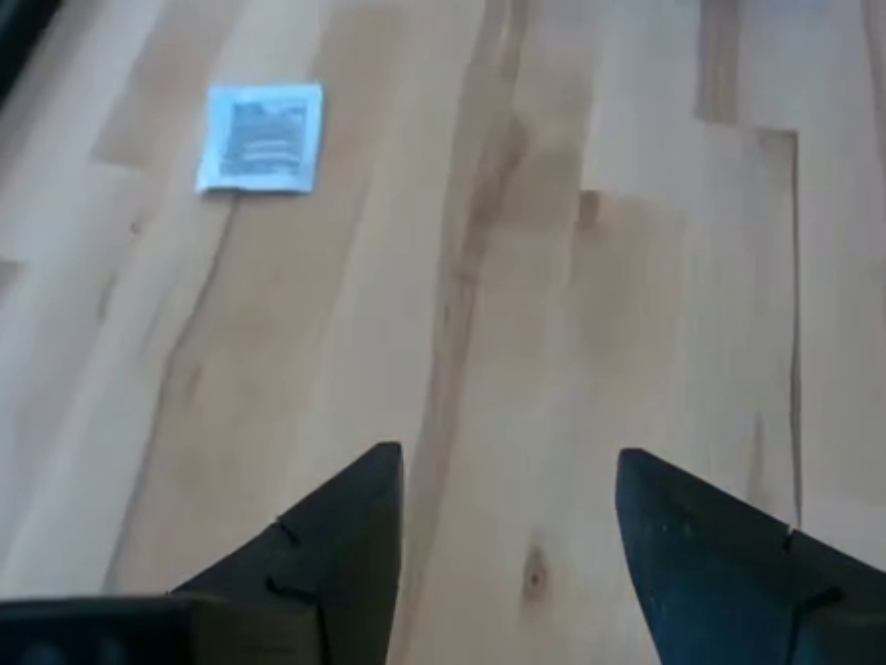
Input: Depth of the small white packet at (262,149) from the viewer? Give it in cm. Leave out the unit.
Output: 27.9
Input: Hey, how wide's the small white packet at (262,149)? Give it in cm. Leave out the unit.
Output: 5.1
